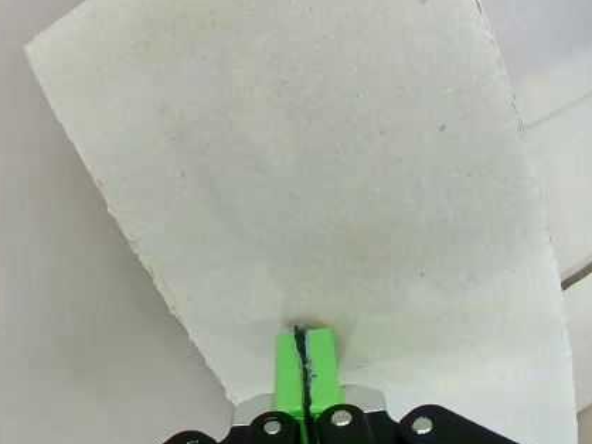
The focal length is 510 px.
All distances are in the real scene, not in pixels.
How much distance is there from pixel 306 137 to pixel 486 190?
47 mm

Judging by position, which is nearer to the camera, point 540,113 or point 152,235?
point 152,235

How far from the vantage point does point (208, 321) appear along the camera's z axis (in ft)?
0.50

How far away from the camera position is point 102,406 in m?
0.26

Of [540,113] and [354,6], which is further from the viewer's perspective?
[540,113]

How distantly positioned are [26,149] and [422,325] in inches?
7.00

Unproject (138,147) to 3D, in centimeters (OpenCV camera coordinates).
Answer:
(-4.2, -2.0, 13.0)

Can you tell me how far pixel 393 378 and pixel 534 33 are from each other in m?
0.17

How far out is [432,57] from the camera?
111 millimetres

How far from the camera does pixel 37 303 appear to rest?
232 millimetres

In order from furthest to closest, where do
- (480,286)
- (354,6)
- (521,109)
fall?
(521,109), (480,286), (354,6)

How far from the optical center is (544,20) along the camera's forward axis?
0.688ft

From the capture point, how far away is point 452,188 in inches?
4.85

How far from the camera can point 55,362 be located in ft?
0.81

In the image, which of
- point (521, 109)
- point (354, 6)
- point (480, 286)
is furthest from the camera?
point (521, 109)

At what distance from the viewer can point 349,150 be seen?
0.402ft

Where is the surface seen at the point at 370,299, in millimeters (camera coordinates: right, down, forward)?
(21, 21, 141)

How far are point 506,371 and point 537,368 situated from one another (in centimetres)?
1.1

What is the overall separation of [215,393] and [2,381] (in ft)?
0.41

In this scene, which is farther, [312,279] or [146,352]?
[146,352]

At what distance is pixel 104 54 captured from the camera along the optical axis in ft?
0.39

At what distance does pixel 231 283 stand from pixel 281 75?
0.06 meters

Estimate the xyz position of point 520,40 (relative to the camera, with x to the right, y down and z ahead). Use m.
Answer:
(0.105, -0.083, 0.212)
